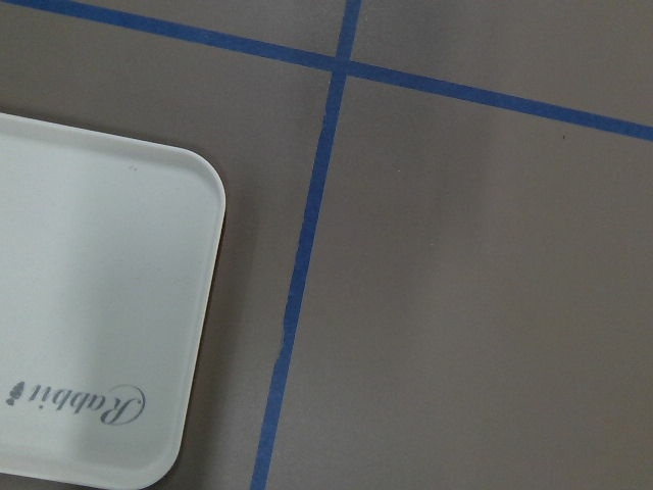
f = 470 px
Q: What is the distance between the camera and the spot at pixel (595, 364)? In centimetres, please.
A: 33.7 cm
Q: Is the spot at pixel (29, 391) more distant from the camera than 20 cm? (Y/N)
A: Y
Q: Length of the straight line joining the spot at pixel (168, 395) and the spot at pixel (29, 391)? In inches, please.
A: 3.6 in
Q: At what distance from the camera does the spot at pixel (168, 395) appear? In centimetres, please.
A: 31.4 cm
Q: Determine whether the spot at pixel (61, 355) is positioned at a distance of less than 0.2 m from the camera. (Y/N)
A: N
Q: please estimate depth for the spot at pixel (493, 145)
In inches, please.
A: 13.0 in
